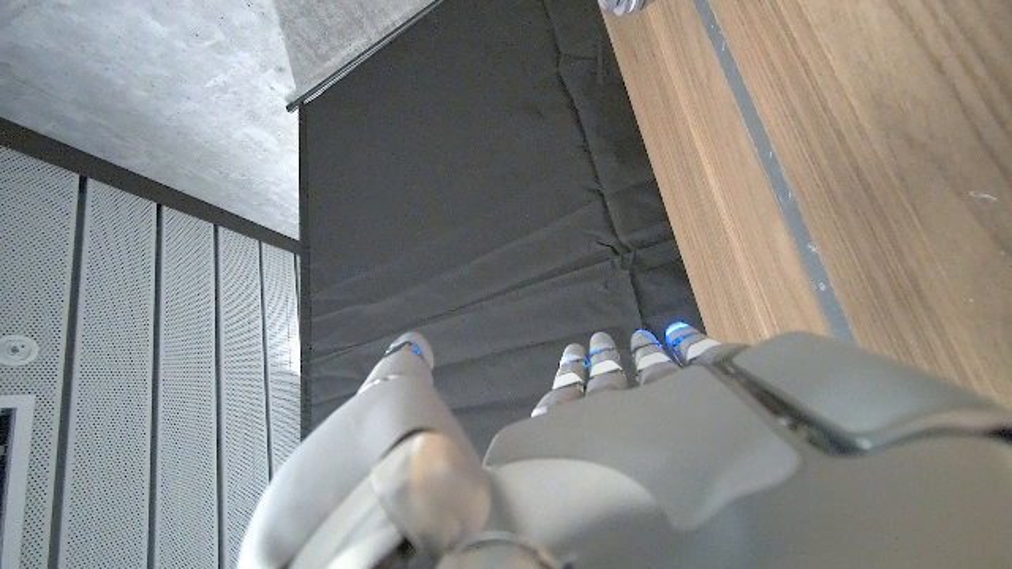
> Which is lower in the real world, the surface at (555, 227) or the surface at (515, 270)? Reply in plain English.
The surface at (555, 227) is lower.
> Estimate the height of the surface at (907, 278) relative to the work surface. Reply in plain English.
Its height is 0.0 centimetres.
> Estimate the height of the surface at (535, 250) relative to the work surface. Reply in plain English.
Its height is 20.8 centimetres.
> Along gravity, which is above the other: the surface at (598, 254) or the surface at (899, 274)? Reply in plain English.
It's the surface at (598, 254).
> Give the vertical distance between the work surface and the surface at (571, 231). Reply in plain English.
It's 13.5 centimetres up.
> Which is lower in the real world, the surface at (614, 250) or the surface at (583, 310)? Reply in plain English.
The surface at (614, 250) is lower.
